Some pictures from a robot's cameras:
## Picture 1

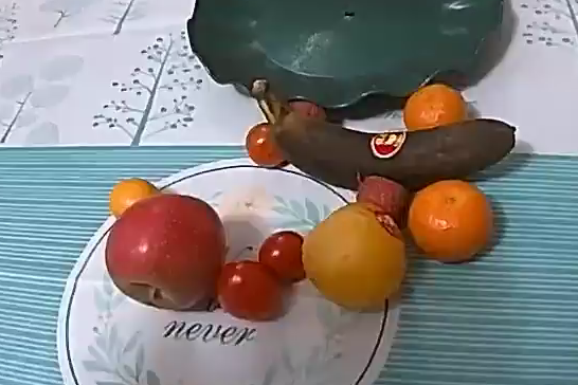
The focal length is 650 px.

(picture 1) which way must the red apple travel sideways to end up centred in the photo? right
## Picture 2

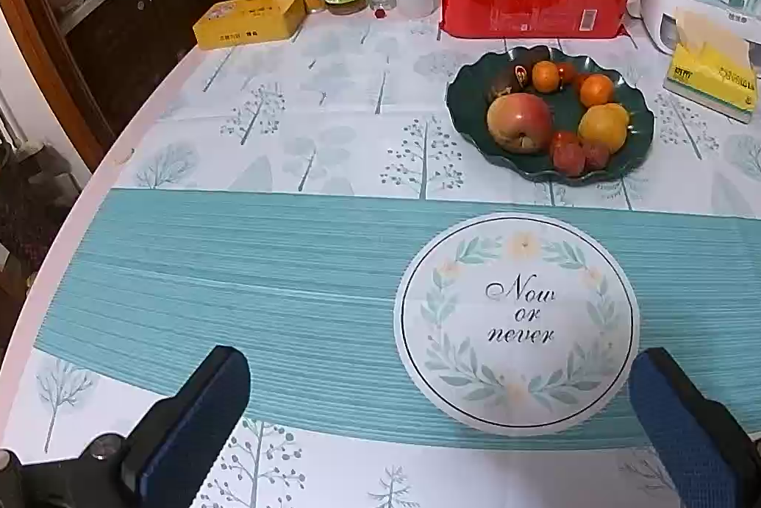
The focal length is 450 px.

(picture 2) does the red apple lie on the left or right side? right
